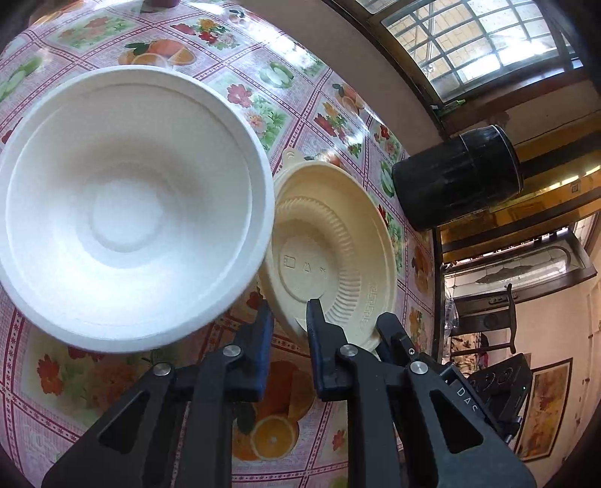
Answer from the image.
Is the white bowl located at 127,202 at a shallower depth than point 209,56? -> yes
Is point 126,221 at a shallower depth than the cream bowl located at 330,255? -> yes
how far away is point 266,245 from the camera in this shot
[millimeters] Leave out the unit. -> 111
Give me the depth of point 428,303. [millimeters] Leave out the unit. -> 368
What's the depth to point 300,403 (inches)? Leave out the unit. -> 6.3
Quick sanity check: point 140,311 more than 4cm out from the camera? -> yes
